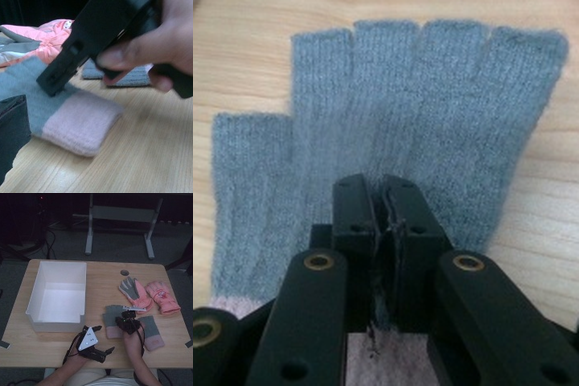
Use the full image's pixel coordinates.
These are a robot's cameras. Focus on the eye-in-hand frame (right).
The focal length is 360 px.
Q: distance camera the pink cuff at <394, 363>
Round it. Use a full sentence.
A: The pink cuff at <394, 363> lies at roughly 9 cm from the camera.
Q: Quick one: depth of pixel <430, 262>? Round it. Use a full sentence.
A: The camera depth at pixel <430, 262> is 8 cm.
Q: Measure pixel <430, 262> to the pink cuff at <394, 363>, straight line. Round it. Use a full sentence.
A: distance from pixel <430, 262> to the pink cuff at <394, 363> is roughly 3 cm
Q: From where the camera sits, does pixel <195, 39> lie nearer than pixel <553, 120>? Write 1 for yes and 0 for no.
A: 0
Q: Give an estimate of the distance between pixel <437, 129> and pixel <573, 161>. Round it. Use a full sentence.
A: Between pixel <437, 129> and pixel <573, 161>, the distance is 7 cm.
Q: I'd like to know the distance between pixel <553, 120> and pixel <230, 272>. Round it. Use a full sentence.
A: distance from pixel <553, 120> to pixel <230, 272> is roughly 13 cm
Q: Depth to pixel <230, 272>, please. Round it. Use a full sentence.
A: Measured from the camera, pixel <230, 272> is 10 cm away.
Q: Tell me how far into the scene pixel <573, 161> sits, measured from the camera. Round it. Use a full sentence.
A: The z-distance from the camera to pixel <573, 161> is 14 cm.
